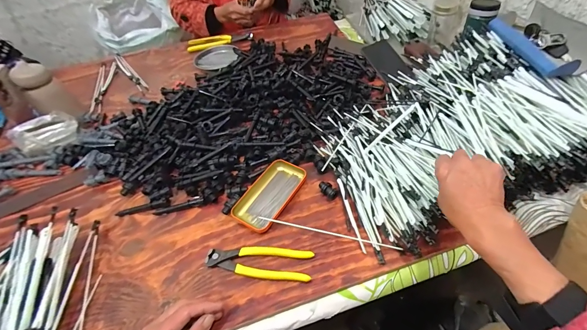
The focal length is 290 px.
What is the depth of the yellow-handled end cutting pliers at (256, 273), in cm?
46.2
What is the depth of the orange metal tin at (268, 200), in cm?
54.0
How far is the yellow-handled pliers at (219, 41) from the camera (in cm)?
95.0
